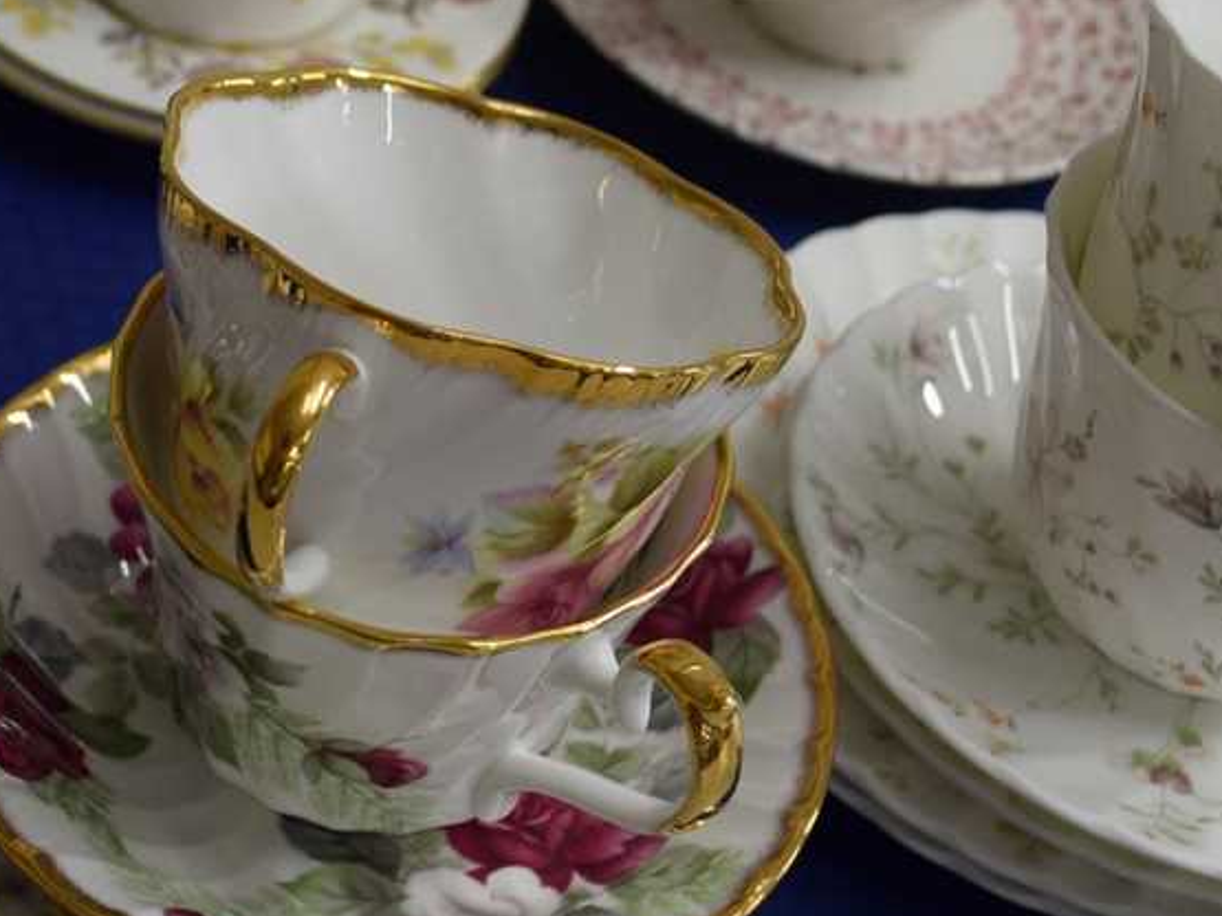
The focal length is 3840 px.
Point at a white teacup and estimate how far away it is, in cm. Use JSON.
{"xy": [443, 342], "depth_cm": 49.0}
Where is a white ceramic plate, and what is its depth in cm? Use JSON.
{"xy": [1150, 747], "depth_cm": 58.5}
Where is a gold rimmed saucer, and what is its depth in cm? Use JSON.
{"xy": [296, 886], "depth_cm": 54.0}
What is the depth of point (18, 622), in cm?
56.0
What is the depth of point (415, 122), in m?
0.544
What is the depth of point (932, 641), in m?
0.593
